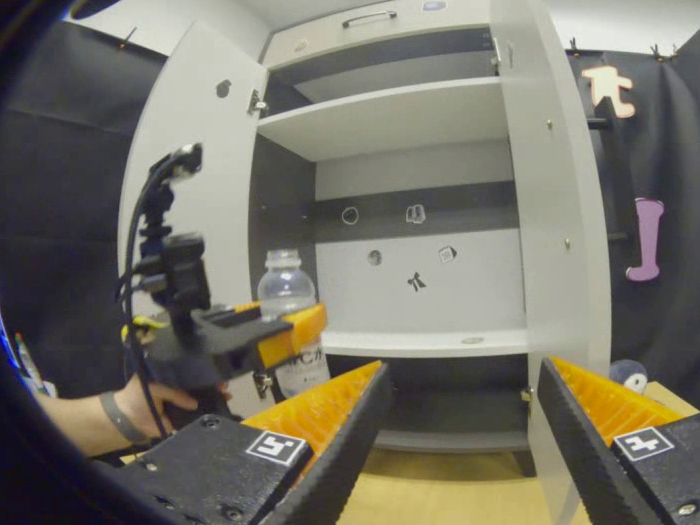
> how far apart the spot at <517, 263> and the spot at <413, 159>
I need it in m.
My estimate is 0.370 meters.
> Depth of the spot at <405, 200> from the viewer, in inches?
Approximately 29.0 inches.
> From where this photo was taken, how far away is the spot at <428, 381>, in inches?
30.5 inches or so.
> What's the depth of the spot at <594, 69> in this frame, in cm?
It's 64.6 centimeters away.
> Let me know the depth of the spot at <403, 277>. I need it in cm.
Depth: 75.9 centimeters.
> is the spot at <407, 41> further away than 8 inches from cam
yes
